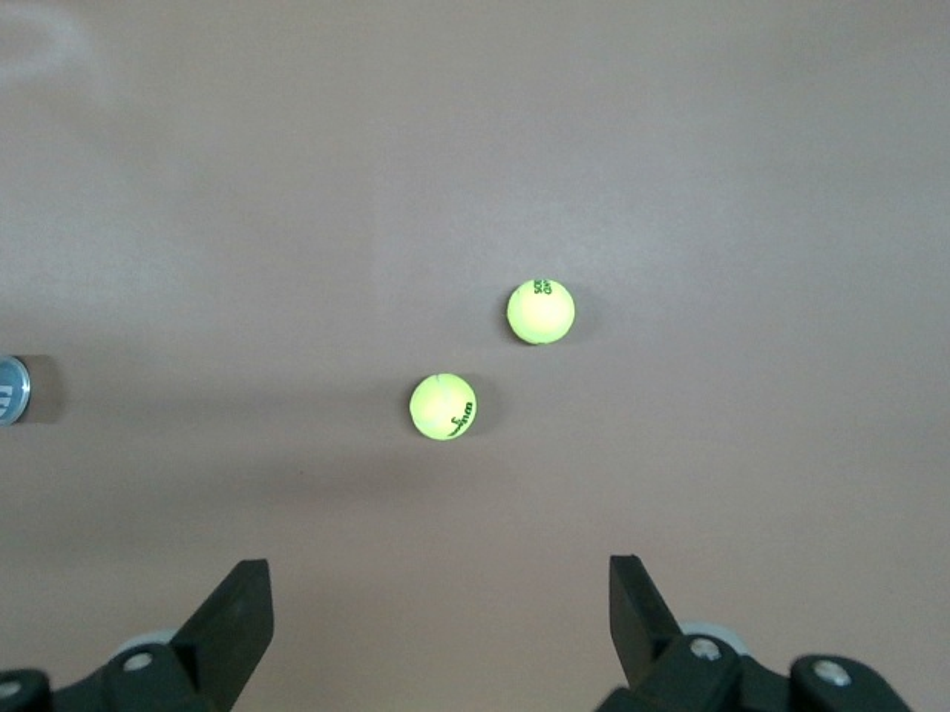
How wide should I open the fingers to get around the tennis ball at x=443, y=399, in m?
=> Around 0.066 m across.
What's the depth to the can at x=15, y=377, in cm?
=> It's roughly 60.6 cm from the lens.
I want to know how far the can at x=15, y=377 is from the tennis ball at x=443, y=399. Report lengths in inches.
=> About 18.1 in.
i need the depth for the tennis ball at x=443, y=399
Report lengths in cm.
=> That's 56.9 cm.
